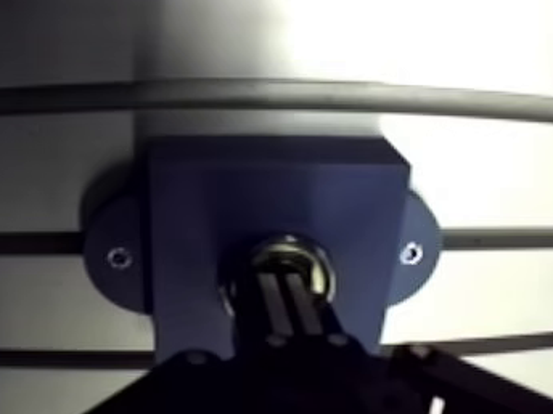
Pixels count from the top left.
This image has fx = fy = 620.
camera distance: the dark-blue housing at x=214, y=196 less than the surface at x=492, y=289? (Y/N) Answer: Y
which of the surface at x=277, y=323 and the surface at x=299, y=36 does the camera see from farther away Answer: the surface at x=299, y=36
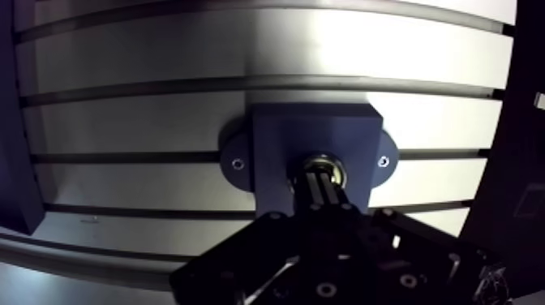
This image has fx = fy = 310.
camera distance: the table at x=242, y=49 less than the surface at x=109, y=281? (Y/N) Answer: Y
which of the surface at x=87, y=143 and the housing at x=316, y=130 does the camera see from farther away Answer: the surface at x=87, y=143
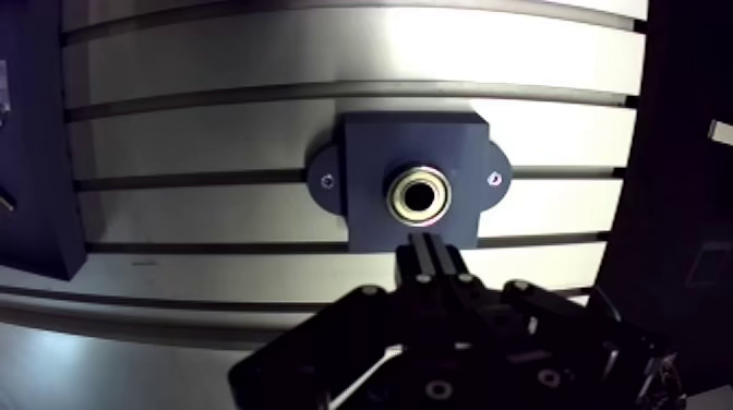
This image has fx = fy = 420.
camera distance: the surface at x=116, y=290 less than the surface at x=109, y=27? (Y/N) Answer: N
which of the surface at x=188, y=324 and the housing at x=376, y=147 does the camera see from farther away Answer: the surface at x=188, y=324
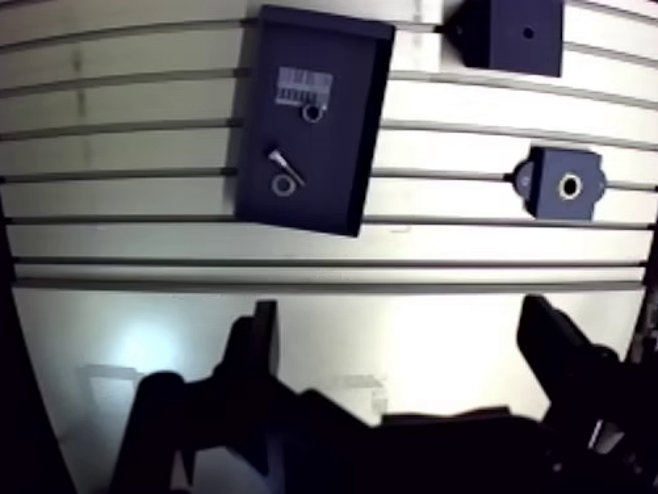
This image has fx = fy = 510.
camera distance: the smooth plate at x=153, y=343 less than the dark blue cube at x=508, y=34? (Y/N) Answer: N
